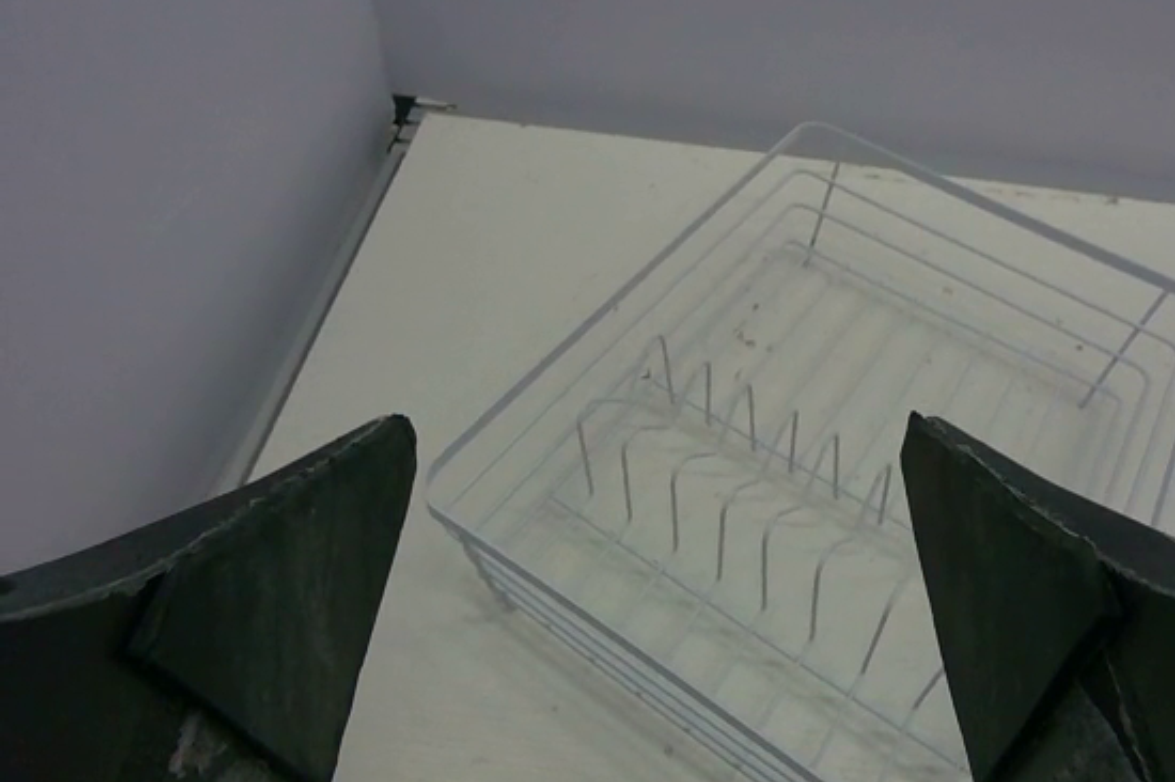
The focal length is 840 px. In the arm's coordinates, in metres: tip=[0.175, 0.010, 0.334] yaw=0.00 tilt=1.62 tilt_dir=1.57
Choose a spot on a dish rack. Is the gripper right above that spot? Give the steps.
Dish rack: at (680, 492)
Going straight down, the gripper lands: below the image
Error right in the image: about 0.033 m
Error up in the image: about 0.210 m
Image right, in the arm's axes = (cos(yaw), sin(yaw)) = (cos(0.00), sin(0.00)) = (1.000, 0.000)
Image up, in the arm's axes = (-sin(yaw), cos(yaw)) = (0.000, 1.000)
Move = error right * image right + error up * image up = 0.033 * (1.000, 0.000) + 0.210 * (0.000, 1.000) = (0.033, 0.210) m
New position = tip + move = (0.175, 0.010) + (0.033, 0.210) = (0.208, 0.220) m
Length of the move = sqrt(0.033^2 + 0.210^2) = 0.213 m
Lined up (within 0.02 m)? 0.213 >= 0.02, so no
